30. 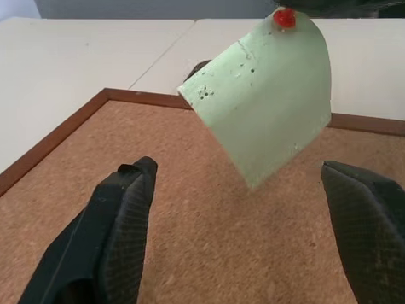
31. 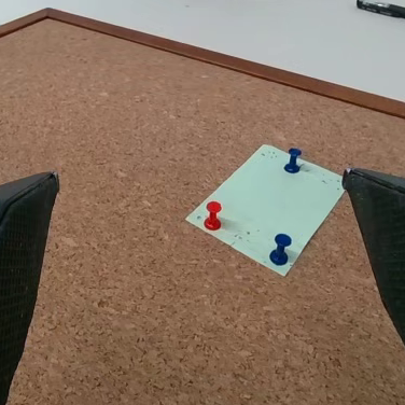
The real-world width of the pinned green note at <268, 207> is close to 49 millimeters.
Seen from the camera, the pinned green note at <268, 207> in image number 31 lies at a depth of 201 millimeters.
